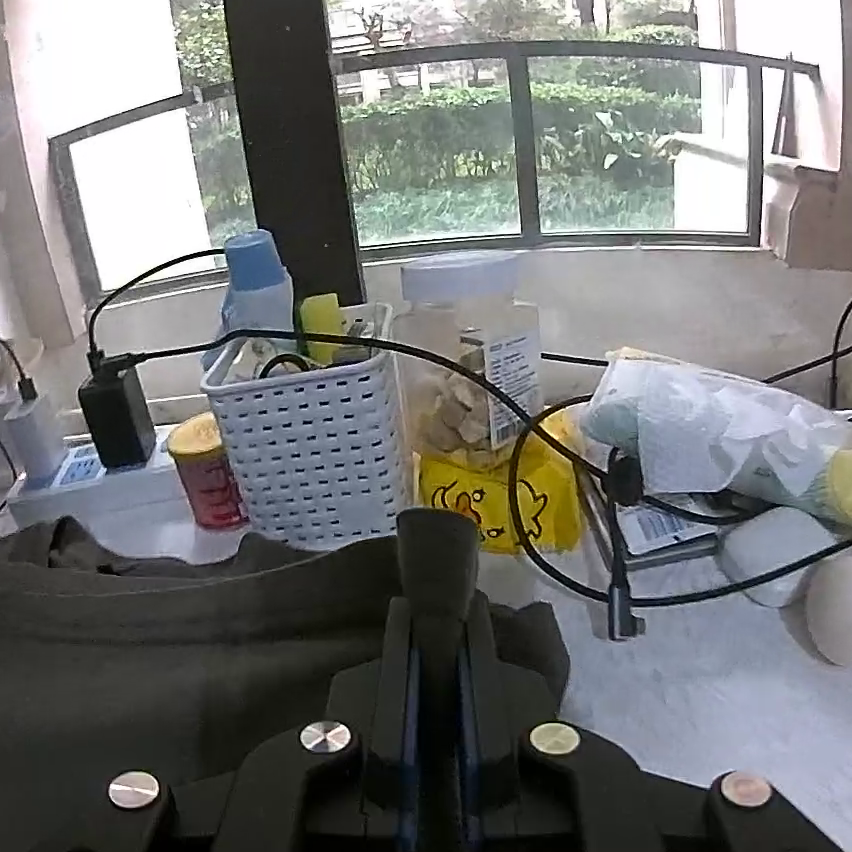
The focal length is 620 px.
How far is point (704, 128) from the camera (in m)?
1.606
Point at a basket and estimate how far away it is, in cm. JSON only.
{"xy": [320, 461], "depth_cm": 31.3}
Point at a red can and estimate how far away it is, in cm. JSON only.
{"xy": [192, 443], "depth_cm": 35.7}
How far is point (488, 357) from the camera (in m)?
0.314
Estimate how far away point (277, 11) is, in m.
0.308
